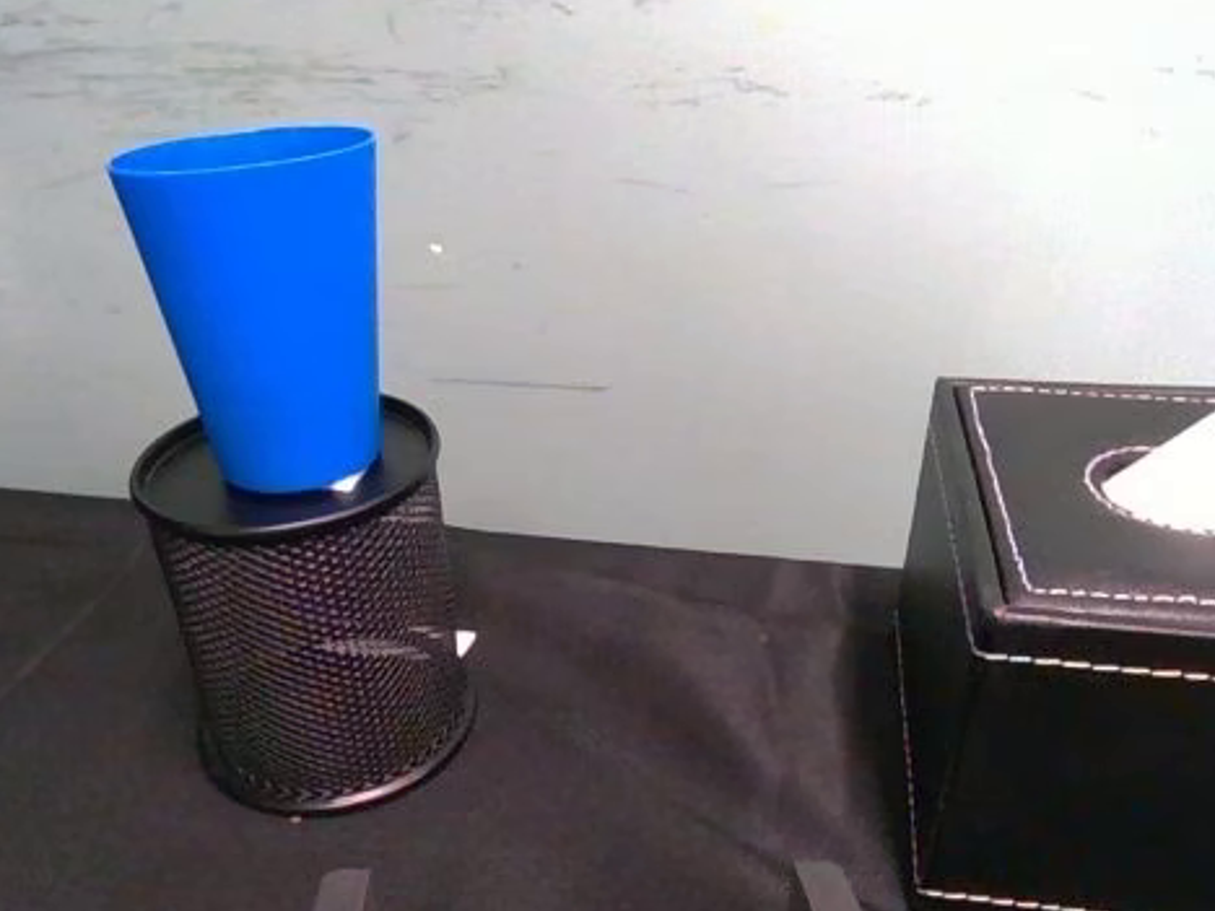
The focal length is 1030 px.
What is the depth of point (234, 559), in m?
0.251
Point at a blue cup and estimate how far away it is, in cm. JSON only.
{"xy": [253, 224], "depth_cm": 22.2}
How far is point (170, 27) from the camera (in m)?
0.627
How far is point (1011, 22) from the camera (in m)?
0.499
